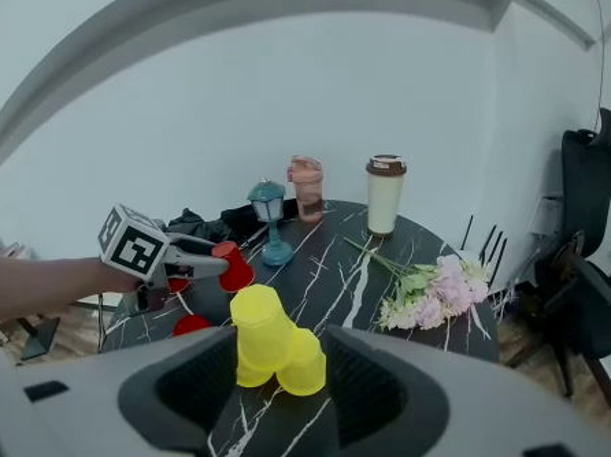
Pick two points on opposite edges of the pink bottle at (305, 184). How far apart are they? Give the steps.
True size ≈ 18.5 cm
Endpoints: (305, 156), (305, 220)
Apparent size = 220 - 156 = 64 px
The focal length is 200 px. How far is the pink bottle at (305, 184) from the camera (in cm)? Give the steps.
Distance = focal length * true size / apparent size = 200 * 18.5 / 64 = 57.8 cm
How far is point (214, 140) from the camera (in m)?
0.661
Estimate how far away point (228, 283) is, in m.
0.368
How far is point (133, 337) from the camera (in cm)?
32.7
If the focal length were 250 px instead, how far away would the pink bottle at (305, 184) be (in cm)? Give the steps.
Distance = focal length * true size / apparent size = 250 * 18.5 / 64 = 72.3 cm
